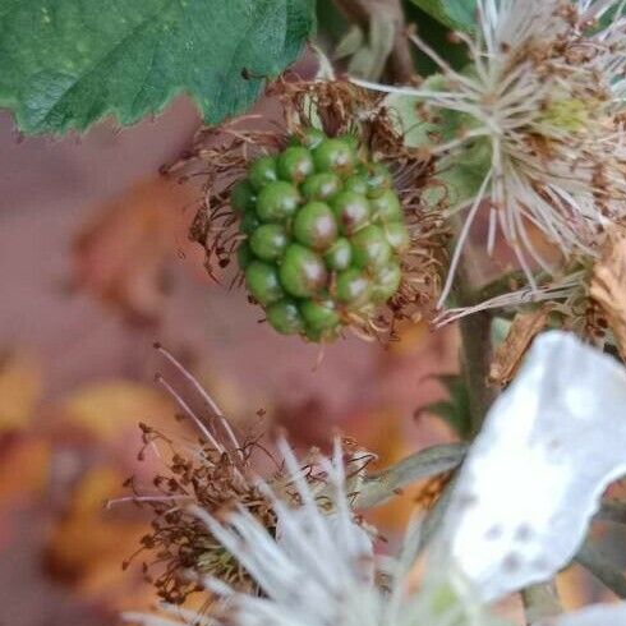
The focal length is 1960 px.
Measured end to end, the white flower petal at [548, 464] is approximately 1.3 centimeters.
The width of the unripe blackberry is 0.9 centimeters.
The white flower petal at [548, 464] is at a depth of 9.9 centimeters.
